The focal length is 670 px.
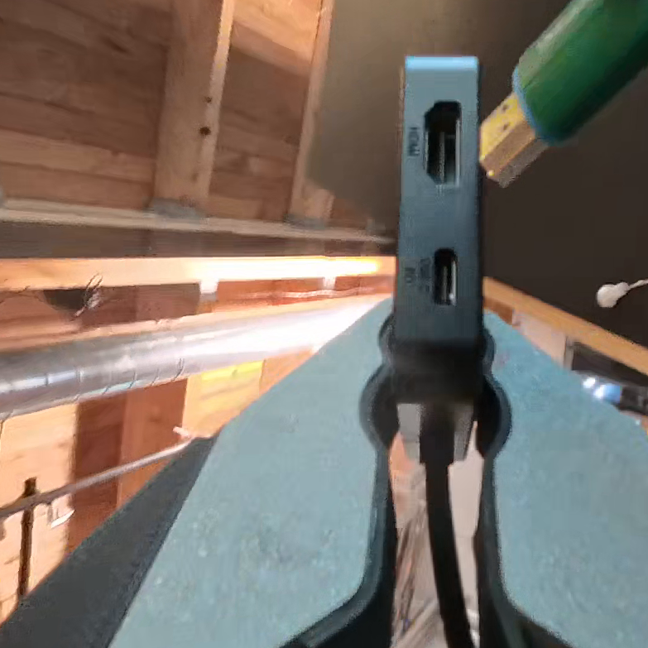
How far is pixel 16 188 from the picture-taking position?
3.035m

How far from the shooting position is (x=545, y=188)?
0.340 meters

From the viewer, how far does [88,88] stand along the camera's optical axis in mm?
3198

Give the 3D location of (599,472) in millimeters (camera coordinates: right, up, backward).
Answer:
(37, -20, -83)

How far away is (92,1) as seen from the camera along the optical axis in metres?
3.108

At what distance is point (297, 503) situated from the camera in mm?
84

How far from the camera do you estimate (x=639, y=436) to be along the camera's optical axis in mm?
88

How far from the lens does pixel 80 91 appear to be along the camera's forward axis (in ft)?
10.389

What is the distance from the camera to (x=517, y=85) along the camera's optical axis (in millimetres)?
81

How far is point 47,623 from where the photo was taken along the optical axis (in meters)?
0.074
